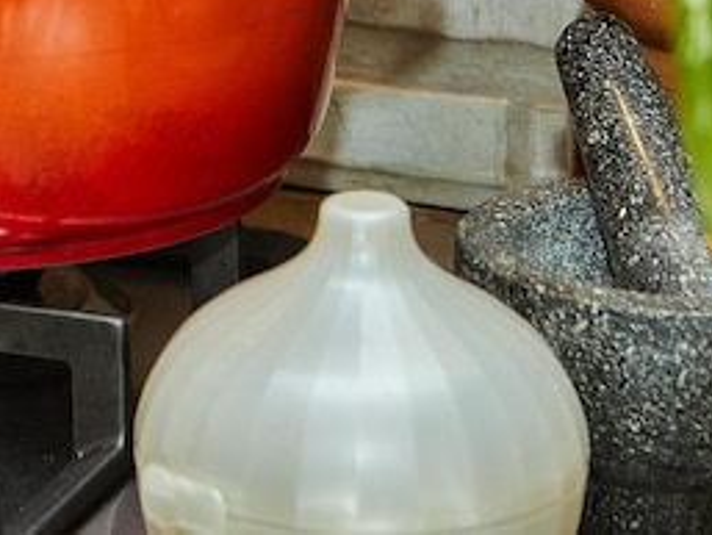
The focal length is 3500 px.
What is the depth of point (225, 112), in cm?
111.9
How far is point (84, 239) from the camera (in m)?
1.118
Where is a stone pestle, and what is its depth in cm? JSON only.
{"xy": [633, 162], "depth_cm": 108.1}
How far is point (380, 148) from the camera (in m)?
1.398
